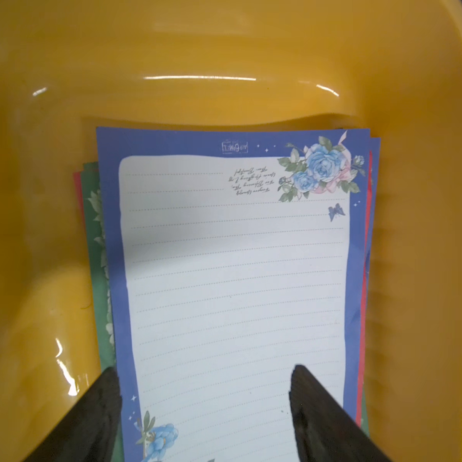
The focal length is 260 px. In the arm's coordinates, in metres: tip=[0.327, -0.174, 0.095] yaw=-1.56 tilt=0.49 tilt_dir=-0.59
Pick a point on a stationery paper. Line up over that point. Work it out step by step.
Stationery paper: pixel (237, 236)
Where the gripper would land: (173, 310)
Gap right in the picture ≈ 0.041 m
Gap up in the picture ≈ 0.042 m
Picture right, in the arm's axes = (cos(yaw), sin(yaw)) = (cos(-1.56), sin(-1.56)) = (0.011, -1.000)
Picture up, in the arm's axes = (-sin(yaw), cos(yaw)) = (1.000, 0.011)
Move = gap right × picture right + gap up × picture up = 0.041 × (0.011, -1.000) + 0.042 × (1.000, 0.011) = (0.042, -0.041) m
Goal = tip + move = (0.327, -0.174) + (0.042, -0.041) = (0.369, -0.215) m
Length of the move = √(0.042² + (-0.041)²) = 0.059 m
Lined up already (within 0.02 m)? 0.059 ≥ 0.02, so no
